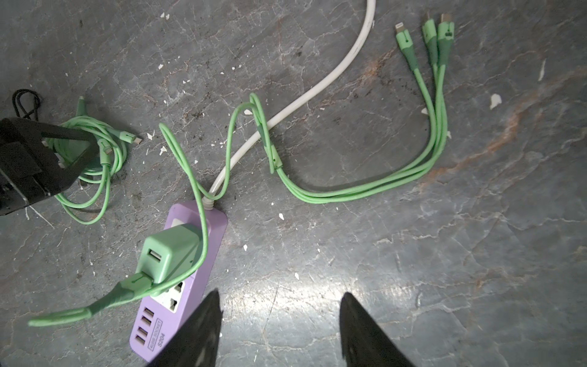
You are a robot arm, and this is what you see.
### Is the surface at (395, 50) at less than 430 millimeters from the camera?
yep

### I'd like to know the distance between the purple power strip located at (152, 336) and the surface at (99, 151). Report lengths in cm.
20.8

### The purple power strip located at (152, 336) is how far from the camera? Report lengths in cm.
21.0

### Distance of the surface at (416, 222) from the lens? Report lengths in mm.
175

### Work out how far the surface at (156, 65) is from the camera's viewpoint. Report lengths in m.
0.238

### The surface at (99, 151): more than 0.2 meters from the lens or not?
yep

